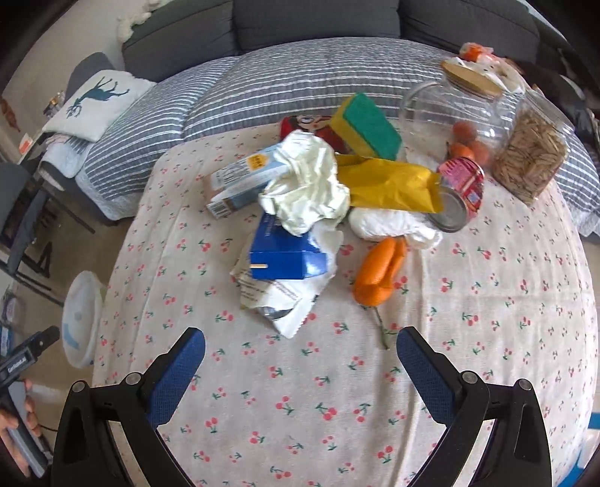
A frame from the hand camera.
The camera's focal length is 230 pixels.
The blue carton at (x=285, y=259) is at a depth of 0.190m.
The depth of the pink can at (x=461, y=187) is 0.196m.
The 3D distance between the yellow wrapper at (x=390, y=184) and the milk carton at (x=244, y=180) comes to 0.153m.
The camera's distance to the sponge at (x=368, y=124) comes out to 0.216m.
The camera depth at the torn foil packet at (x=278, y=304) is 0.192m.
